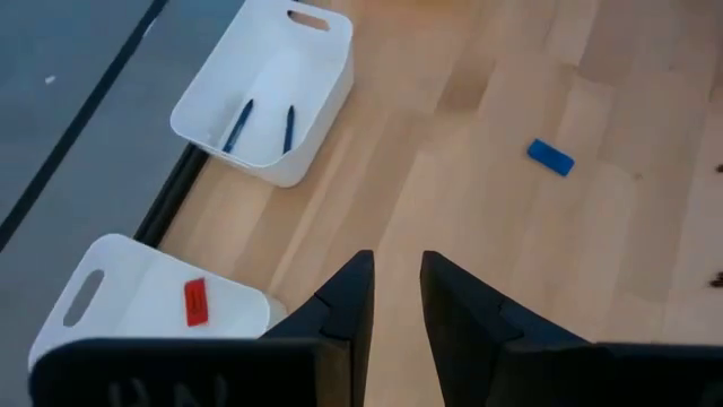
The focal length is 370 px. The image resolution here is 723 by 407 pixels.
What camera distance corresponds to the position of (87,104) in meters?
1.572

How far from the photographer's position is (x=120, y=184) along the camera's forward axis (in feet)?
4.731

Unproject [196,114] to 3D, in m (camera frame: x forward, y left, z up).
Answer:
(0.412, 0.191, 0.104)

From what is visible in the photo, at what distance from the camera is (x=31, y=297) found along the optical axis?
1349 millimetres

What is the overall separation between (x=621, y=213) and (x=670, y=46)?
22.6 cm

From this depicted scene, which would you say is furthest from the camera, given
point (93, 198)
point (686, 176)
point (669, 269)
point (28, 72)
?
point (28, 72)

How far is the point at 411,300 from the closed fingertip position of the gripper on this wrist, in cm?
28.4

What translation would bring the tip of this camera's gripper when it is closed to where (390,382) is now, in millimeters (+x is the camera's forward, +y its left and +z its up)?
(249, -15, -154)

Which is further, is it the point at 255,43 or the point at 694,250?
the point at 255,43

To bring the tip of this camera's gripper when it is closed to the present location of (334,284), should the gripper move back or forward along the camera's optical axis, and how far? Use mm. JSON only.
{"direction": "back", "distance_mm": 27}

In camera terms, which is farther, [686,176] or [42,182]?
[42,182]

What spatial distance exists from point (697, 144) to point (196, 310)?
0.575 metres

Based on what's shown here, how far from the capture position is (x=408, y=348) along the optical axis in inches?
14.42

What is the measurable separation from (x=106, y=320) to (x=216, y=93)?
0.277 metres

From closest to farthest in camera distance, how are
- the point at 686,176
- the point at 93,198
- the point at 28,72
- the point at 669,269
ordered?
the point at 669,269 < the point at 686,176 < the point at 93,198 < the point at 28,72

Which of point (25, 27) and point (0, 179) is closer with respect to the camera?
point (0, 179)

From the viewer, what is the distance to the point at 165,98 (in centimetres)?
153.3

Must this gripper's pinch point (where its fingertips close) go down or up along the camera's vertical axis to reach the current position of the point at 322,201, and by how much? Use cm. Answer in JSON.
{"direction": "up", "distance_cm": 2.5}

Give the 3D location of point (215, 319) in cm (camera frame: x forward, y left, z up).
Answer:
(39.1, 16.0, -12.1)

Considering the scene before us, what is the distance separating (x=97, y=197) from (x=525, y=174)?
1.613 metres

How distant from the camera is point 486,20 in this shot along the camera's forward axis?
18.65 inches

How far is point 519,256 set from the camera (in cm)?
38.2

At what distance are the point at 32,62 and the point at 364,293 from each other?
2.311 metres

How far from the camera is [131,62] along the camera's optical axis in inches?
63.47

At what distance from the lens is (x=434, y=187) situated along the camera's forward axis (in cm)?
41.5

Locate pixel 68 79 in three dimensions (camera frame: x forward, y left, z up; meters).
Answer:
(1.618, 1.326, 0.568)

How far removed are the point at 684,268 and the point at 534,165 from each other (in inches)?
6.83
